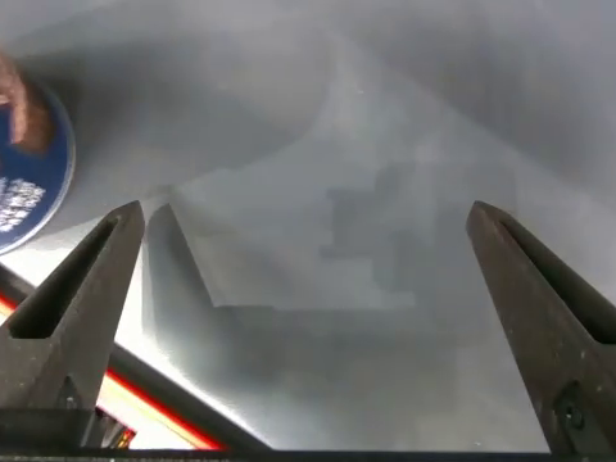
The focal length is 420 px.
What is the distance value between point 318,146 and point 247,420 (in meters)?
0.091

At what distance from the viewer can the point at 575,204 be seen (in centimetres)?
15.2

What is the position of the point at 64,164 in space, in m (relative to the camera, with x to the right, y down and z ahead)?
(-0.077, -0.021, 0.126)

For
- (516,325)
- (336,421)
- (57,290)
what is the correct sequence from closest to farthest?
(57,290) → (516,325) → (336,421)

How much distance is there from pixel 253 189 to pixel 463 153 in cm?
7.3

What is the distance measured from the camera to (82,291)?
8.1 centimetres

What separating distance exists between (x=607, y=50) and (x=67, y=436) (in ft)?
0.666

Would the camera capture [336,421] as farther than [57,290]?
Yes

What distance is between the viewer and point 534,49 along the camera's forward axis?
160 mm

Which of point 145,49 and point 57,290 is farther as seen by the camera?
point 145,49

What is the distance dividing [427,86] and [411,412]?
0.108 meters

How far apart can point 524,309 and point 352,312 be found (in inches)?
1.97

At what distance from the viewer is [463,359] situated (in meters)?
0.137

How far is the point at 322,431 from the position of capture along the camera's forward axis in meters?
0.130

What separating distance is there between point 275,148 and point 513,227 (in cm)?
7.4

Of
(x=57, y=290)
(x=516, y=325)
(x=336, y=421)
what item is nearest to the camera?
(x=57, y=290)

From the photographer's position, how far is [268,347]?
131mm

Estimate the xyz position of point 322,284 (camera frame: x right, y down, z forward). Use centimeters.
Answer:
(0.4, 1.7, 13.3)

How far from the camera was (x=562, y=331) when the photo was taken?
8.3cm

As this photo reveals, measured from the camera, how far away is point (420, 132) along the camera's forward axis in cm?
14.7

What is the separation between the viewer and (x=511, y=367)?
0.139 meters

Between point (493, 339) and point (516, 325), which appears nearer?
point (516, 325)

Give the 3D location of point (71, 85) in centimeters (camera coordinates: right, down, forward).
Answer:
(-7.9, -4.9, 13.3)
